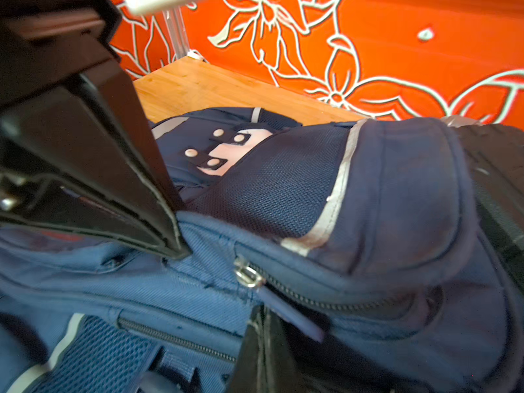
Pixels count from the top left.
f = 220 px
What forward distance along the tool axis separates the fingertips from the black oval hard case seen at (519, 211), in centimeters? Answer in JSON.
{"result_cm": 12.4}
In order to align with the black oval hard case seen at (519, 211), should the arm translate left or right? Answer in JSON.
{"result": "right"}
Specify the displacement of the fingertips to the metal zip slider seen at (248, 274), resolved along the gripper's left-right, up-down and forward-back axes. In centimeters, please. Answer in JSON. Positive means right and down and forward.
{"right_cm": -0.5, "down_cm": -2.6, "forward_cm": -0.3}
